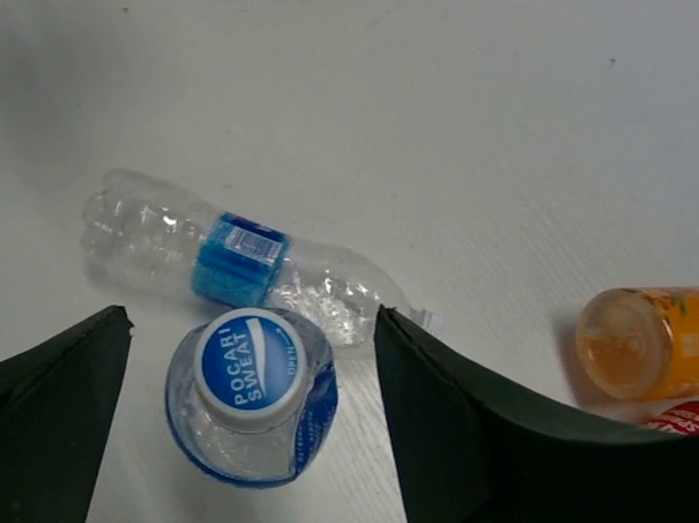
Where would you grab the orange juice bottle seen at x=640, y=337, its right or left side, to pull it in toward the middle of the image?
Left

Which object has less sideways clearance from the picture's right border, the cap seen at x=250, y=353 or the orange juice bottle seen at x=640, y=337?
The orange juice bottle

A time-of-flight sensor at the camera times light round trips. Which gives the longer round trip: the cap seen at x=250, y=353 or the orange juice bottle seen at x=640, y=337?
The orange juice bottle

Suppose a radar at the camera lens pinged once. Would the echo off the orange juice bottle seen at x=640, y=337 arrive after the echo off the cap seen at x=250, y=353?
Yes

